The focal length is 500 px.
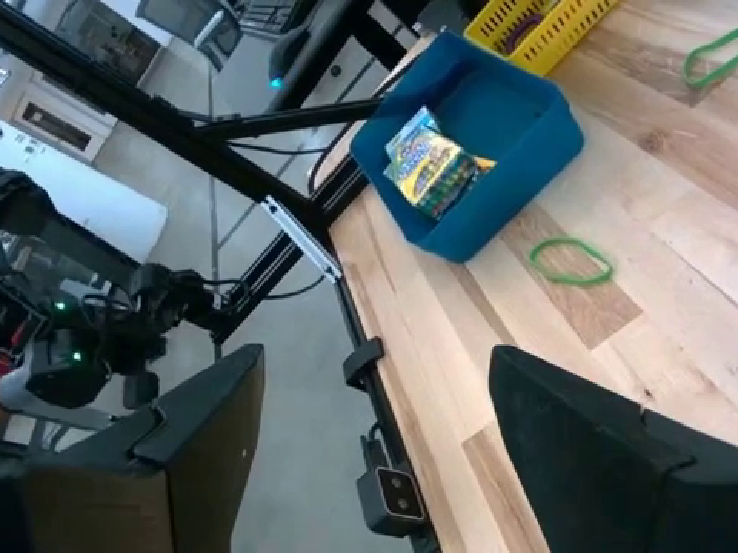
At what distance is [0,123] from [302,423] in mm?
3109

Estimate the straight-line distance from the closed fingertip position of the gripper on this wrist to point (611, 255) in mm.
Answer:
353

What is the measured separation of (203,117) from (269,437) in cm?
177.6

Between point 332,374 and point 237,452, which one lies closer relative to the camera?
point 237,452

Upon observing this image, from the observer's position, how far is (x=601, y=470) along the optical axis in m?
0.071

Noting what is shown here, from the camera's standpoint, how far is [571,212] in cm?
45.0

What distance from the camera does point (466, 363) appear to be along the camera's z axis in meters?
0.461

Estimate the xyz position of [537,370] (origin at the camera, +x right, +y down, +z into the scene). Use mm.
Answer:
(30, 17, 91)

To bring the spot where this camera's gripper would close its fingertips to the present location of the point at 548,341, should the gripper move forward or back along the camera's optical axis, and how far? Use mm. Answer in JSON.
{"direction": "forward", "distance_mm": 303}

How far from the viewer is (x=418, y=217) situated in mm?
543

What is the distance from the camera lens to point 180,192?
4356 millimetres

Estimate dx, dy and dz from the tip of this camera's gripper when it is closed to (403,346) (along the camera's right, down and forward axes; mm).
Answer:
(33, 54, 417)

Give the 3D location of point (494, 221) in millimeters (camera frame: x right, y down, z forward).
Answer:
(119, -52, 488)

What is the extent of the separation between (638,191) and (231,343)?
8.470 ft

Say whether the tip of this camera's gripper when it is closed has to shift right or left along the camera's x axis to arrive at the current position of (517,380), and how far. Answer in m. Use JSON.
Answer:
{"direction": "right", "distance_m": 0.025}

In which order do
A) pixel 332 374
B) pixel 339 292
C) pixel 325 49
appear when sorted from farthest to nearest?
pixel 332 374, pixel 325 49, pixel 339 292

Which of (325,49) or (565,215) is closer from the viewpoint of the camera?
(565,215)

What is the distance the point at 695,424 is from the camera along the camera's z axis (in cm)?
31.9

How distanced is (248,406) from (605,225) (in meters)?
0.401

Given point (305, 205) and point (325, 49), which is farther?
point (325, 49)

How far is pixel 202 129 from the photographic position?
60.2 cm

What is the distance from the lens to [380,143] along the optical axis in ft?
2.172

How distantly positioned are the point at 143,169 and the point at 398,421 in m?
5.444

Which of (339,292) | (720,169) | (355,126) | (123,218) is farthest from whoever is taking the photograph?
(123,218)

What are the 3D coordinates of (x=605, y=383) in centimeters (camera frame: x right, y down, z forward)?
(16.8, 7.6, 36.8)

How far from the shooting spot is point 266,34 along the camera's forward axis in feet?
3.774

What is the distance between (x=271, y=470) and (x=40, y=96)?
13.796ft
